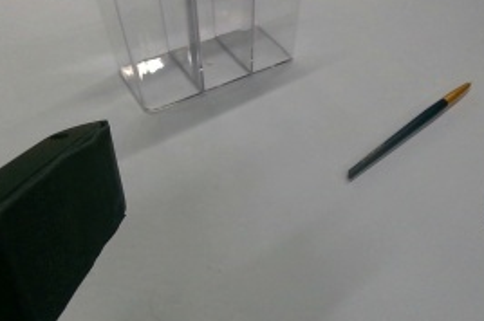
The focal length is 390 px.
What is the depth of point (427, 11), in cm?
38.4
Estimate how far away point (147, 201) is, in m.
0.226
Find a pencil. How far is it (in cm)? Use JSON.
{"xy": [434, 110], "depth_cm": 28.6}
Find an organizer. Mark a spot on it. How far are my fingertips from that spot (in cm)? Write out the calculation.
Where the fingertips would meet: at (300, 158), depth ≈ 10.8 cm
Organizer: at (203, 13), depth ≈ 23.6 cm
Ahead = object depth - fingertip depth = 23.6 - 10.8 = 12.8 cm
Right of the fingertips ≈ -5.3 cm
Down from the fingertips ≈ -9.3 cm
Total distance = √(ahead² + right² + down²) = √(12.8² + (-5.3)² + (-9.3)²) = 16.7 cm
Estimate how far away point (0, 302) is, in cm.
6.0
